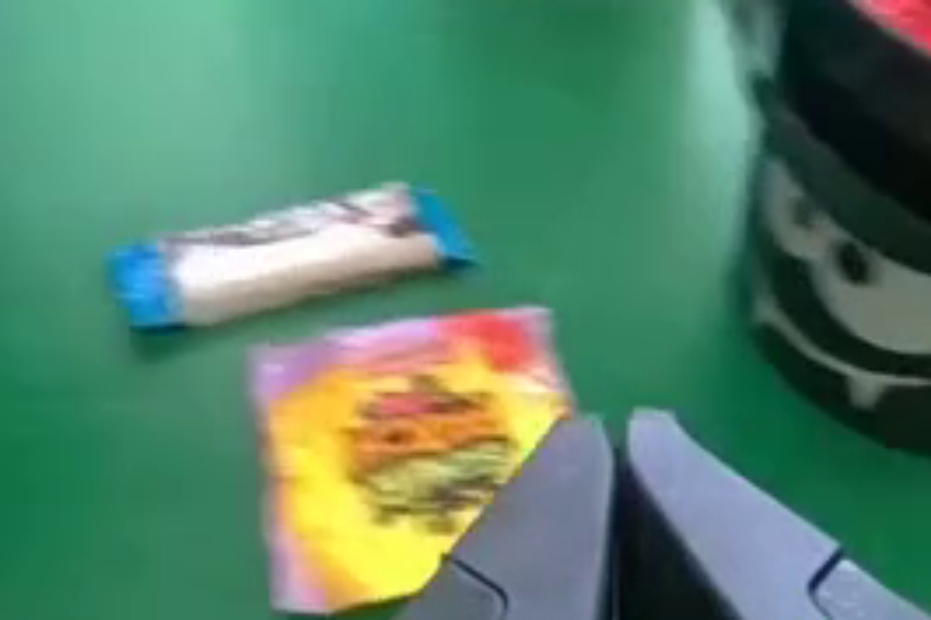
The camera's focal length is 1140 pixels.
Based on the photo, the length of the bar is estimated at 9.3 cm.
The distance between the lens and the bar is 30.5 cm.
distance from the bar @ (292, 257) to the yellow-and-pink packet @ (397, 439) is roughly 6.7 cm
